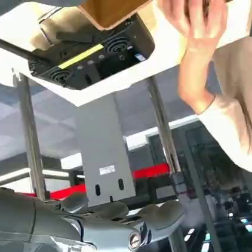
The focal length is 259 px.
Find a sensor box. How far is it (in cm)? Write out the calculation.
Position in the image: (94, 52)
Opposite edges: (35, 76), (145, 27)
Apparent size = sqrt((145 - 35)^2 + (76 - 27)^2) = 120 px
Physical size: about 18.7 cm
Distance = focal length * physical size / apparent size = 259 * 18.7 / 120 = 40.4 cm
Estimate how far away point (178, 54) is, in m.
0.557
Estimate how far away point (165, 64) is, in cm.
58.6
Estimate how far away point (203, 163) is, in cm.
354.1
